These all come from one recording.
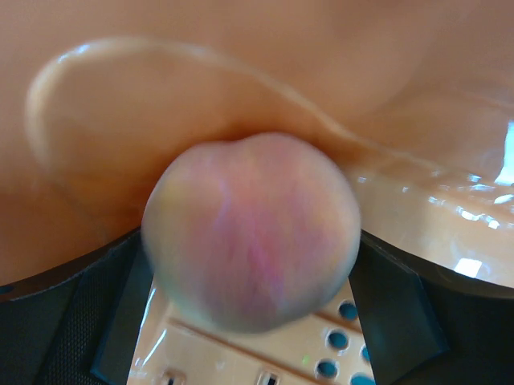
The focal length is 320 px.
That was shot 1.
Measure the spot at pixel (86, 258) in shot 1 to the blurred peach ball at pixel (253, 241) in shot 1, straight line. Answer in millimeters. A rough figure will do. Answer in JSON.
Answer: {"estimate_mm": 54}
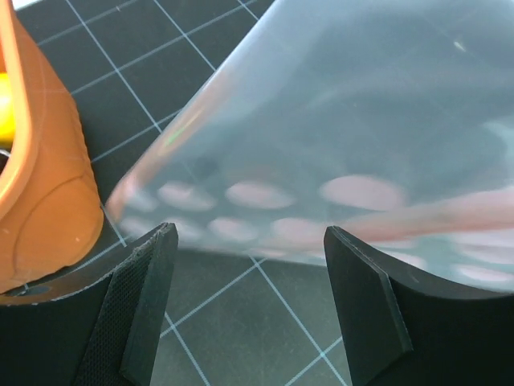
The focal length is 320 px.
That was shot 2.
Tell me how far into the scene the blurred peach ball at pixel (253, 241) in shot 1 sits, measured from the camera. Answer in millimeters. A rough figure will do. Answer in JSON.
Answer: {"estimate_mm": 108}
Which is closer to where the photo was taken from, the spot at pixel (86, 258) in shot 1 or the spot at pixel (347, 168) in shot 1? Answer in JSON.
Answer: {"estimate": "spot at pixel (86, 258) in shot 1"}
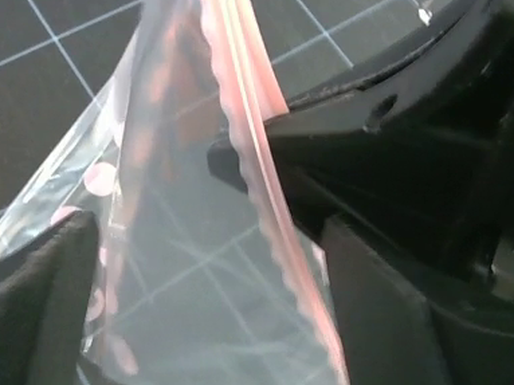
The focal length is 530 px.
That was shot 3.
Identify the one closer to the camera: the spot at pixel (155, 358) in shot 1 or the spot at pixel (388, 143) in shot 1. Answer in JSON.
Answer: {"estimate": "spot at pixel (388, 143) in shot 1"}
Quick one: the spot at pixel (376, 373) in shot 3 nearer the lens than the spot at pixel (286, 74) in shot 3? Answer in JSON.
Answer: {"estimate": true}
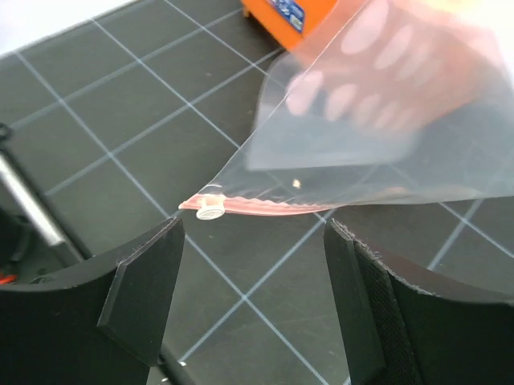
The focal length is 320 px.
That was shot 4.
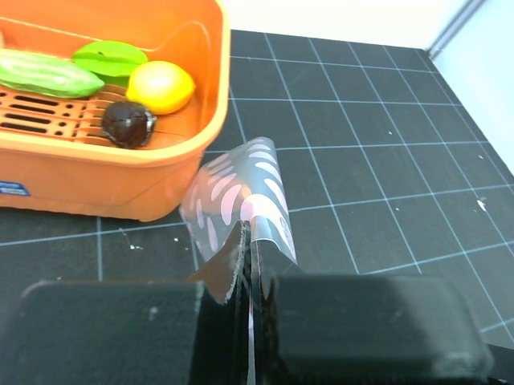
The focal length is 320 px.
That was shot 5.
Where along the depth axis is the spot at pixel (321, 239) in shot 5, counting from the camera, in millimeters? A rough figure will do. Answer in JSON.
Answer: {"estimate_mm": 439}
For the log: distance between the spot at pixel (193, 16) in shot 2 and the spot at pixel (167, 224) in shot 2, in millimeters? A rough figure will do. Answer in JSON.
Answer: {"estimate_mm": 430}
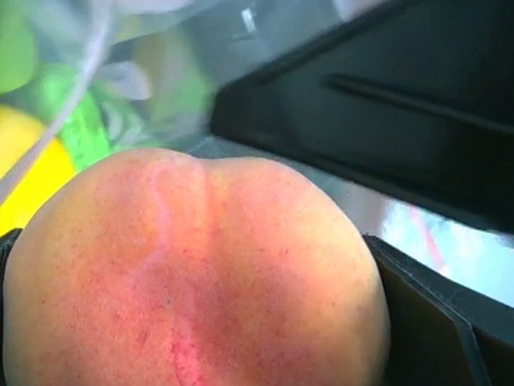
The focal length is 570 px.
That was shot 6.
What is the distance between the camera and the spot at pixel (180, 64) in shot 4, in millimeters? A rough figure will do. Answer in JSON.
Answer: {"estimate_mm": 409}
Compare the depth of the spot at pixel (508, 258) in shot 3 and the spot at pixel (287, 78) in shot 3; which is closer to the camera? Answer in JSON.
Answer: {"estimate": "spot at pixel (508, 258) in shot 3"}
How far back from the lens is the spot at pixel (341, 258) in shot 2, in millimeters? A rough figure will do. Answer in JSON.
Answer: {"estimate_mm": 125}
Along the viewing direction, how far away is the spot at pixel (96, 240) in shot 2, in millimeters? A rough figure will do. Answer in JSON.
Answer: {"estimate_mm": 340}
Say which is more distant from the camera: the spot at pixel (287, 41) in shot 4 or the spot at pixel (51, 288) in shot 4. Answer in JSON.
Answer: {"estimate": "spot at pixel (287, 41) in shot 4"}
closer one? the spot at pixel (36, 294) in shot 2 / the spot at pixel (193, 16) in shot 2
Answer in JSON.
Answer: {"estimate": "spot at pixel (36, 294) in shot 2"}
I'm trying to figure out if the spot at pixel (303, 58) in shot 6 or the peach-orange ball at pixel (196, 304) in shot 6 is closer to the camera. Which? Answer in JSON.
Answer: {"estimate": "peach-orange ball at pixel (196, 304) in shot 6"}
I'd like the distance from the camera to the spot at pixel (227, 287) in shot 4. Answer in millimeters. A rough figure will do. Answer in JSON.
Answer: {"estimate_mm": 277}
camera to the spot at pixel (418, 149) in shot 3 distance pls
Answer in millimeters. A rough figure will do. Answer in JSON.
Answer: {"estimate_mm": 108}
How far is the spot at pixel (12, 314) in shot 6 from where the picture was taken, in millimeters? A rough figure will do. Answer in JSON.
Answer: {"estimate_mm": 95}
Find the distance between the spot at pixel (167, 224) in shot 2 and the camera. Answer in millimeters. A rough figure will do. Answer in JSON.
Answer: {"estimate_mm": 145}
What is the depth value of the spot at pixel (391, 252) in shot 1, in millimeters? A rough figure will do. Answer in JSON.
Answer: {"estimate_mm": 106}
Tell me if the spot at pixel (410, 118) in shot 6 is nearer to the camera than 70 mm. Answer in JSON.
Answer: {"estimate": false}
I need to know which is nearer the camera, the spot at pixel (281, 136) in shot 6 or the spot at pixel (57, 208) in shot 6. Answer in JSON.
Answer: {"estimate": "spot at pixel (57, 208) in shot 6"}
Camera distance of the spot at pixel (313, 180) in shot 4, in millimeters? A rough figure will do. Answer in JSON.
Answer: {"estimate_mm": 335}
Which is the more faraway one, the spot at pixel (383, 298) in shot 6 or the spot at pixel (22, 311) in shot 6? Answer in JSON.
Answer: {"estimate": "spot at pixel (383, 298) in shot 6"}
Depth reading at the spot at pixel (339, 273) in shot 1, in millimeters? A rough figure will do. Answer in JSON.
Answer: {"estimate_mm": 110}
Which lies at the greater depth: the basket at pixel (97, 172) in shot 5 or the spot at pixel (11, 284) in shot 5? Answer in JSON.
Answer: {"estimate": "spot at pixel (11, 284) in shot 5"}
